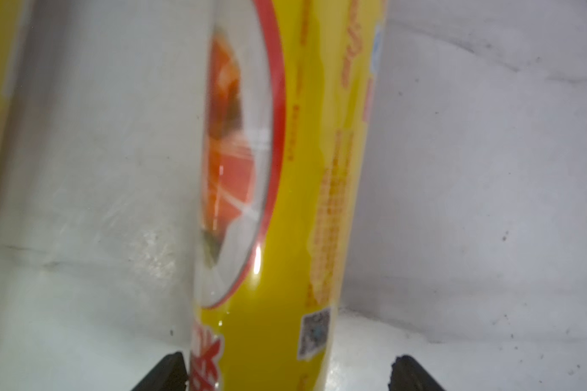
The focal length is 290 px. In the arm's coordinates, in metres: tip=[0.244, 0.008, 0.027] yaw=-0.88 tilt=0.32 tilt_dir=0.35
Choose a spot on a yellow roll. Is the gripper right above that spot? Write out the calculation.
Yellow roll: at (280, 179)
Going straight down, the gripper lands at: (293, 371)
Error right in the picture ≈ -0.005 m
Error up in the picture ≈ 0.061 m
Picture right, in the arm's axes = (cos(yaw), sin(yaw)) = (cos(-0.88), sin(-0.88)) = (0.637, -0.771)
Picture up, in the arm's axes = (-sin(yaw), cos(yaw)) = (0.771, 0.637)
Move = error right × picture right + error up × picture up = -0.005 × (0.637, -0.771) + 0.061 × (0.771, 0.637) = (0.044, 0.043) m
Target = tip + move = (0.244, 0.008) + (0.044, 0.043) = (0.288, 0.051) m
Distance to move = √(0.044² + 0.043²) = 0.062 m
Lined up (within 0.02 m)? 0.062 ≥ 0.02, so no
